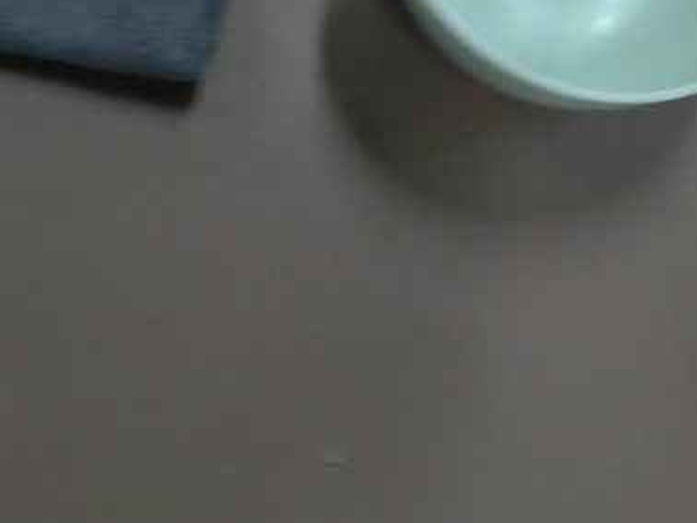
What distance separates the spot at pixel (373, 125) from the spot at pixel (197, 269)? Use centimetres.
7.8 centimetres
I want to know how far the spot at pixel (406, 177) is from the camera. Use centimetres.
29.3 centimetres
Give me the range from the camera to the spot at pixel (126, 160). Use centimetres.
28.2 centimetres
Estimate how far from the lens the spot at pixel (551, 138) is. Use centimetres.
30.1 centimetres
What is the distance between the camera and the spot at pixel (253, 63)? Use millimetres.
292 millimetres
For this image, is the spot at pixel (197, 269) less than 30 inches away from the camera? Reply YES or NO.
YES
